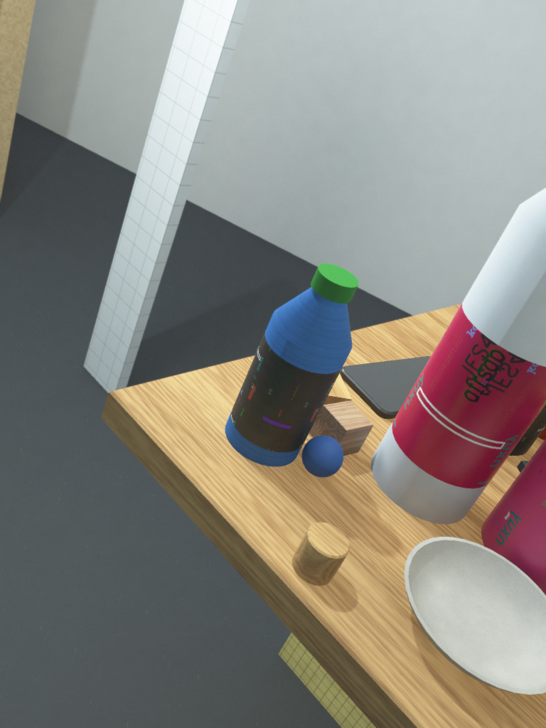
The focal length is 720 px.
Query: camera distance: the block located at (343, 426) less than the bowl located at (480, 613)?
a: No b: Yes
Result: a
Query: More than 500 centimeters between the camera and the spot at pixel (460, 146)?
a: Yes b: No
Result: b
Query: Could you tell me how far apart the spot at pixel (544, 30) and the ball located at (322, 456) really are?
a: 1001.5 centimeters b: 519.7 centimeters c: 269.7 centimeters
Result: c
Query: Please tell me whether the spot at pixel (544, 30) or the bottle located at (293, 370) is farther from the camera.
a: the bottle located at (293, 370) b: the spot at pixel (544, 30)
Result: b
Query: From where the camera stands, is the ball located at (322, 456) or the spot at pixel (495, 87) closer?
a: the ball located at (322, 456) b: the spot at pixel (495, 87)
Result: a
Query: Give me the range from the camera to the spot at pixel (291, 124).
a: 2295.3 centimeters b: 313.3 centimeters c: 608.4 centimeters d: 1181.7 centimeters
Result: b
